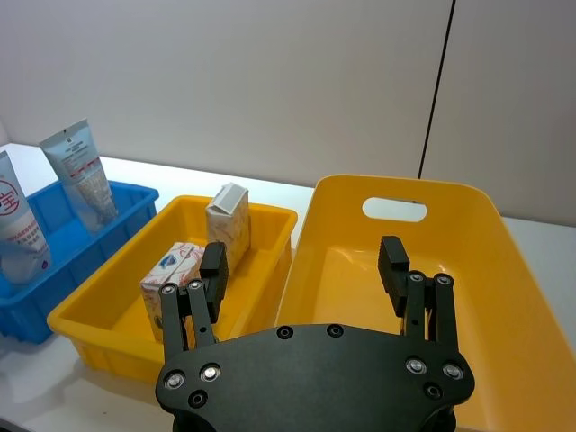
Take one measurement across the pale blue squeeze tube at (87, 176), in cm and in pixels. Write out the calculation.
Physical span ≈ 5.5 cm
Opposite edges: (65, 188), (103, 168)
Apparent span = sqrt((103 - 65)^2 + (188 - 168)^2) = 43 px
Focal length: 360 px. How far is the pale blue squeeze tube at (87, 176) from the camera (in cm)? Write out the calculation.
Distance = focal length * physical span / apparent span = 360 * 5.5 / 43 = 46.0 cm
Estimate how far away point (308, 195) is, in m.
0.65
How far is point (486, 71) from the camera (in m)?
0.50
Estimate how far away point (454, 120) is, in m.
0.55
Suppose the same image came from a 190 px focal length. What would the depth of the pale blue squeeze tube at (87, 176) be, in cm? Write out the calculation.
Distance = focal length * physical span / apparent span = 190 * 5.5 / 43 = 24.3 cm
